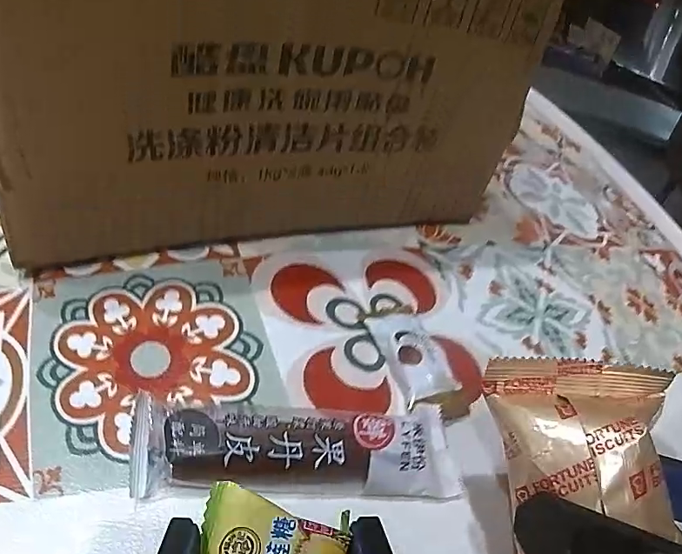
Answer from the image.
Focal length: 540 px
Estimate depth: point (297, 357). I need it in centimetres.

20.0 cm

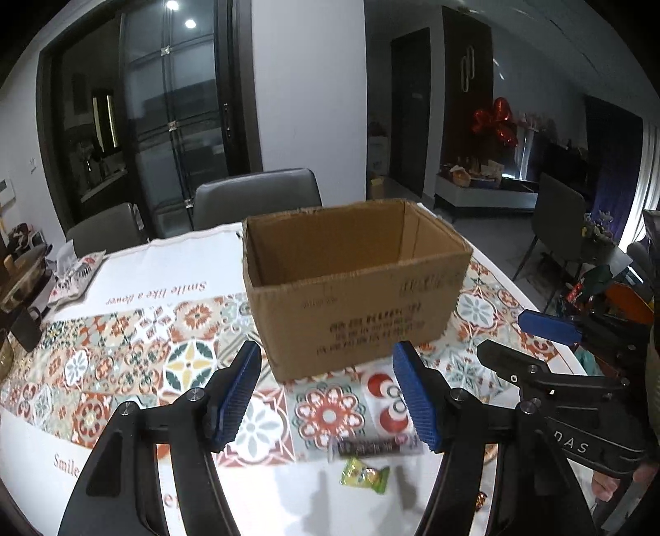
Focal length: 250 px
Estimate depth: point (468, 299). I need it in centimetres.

39.2 cm

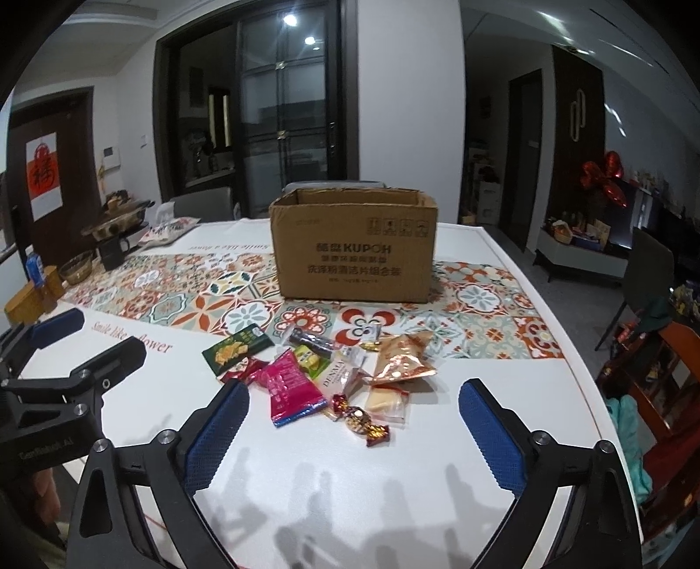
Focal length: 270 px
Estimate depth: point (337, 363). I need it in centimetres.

27.1 cm

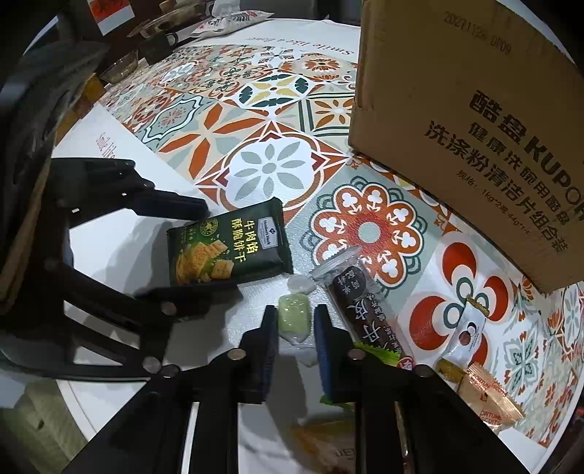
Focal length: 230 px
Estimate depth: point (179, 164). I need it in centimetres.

18.3 cm

